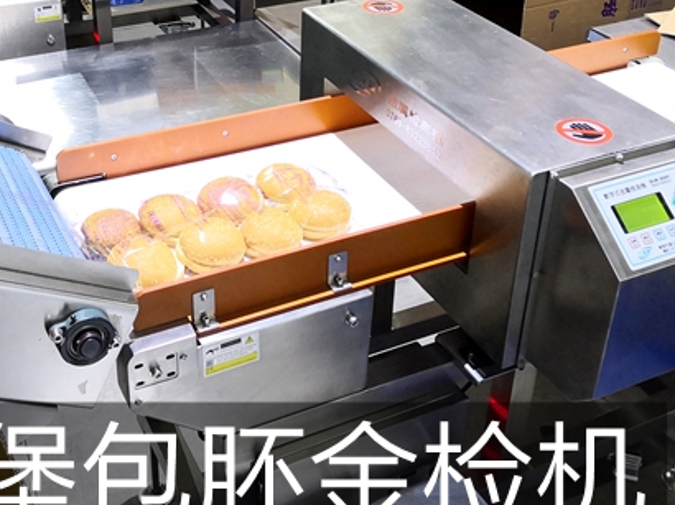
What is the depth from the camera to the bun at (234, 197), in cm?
144.2
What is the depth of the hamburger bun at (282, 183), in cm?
148.7
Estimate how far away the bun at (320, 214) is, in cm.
139.5
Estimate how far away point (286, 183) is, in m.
1.462
